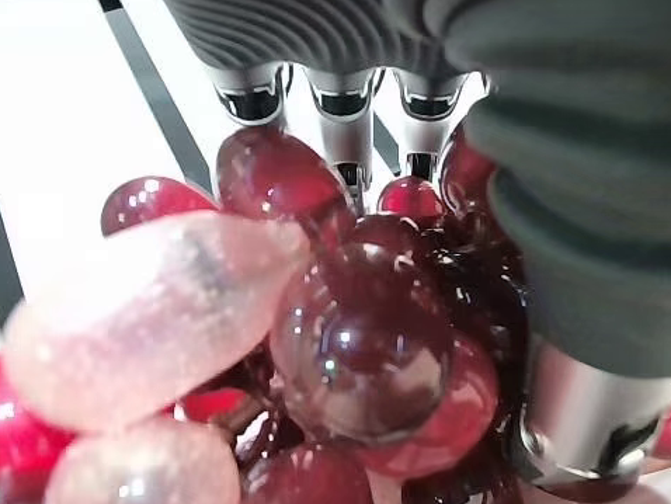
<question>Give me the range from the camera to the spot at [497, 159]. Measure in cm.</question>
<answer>6.6</answer>
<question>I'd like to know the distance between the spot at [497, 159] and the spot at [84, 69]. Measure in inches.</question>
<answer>7.4</answer>
